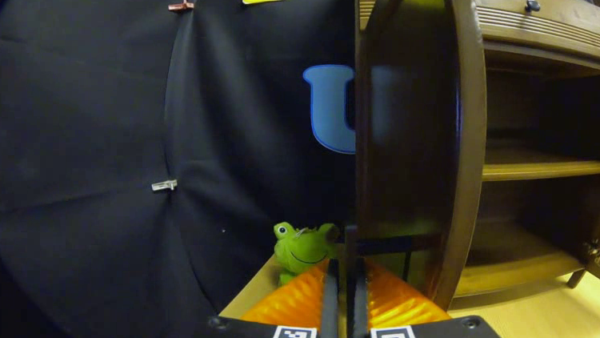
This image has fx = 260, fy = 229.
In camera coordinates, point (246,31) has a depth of 73 centimetres.
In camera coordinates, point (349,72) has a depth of 67 centimetres.
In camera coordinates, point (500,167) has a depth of 32 centimetres.
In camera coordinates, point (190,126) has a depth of 81 centimetres.
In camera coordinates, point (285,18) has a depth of 70 centimetres.
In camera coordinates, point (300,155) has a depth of 81 centimetres.
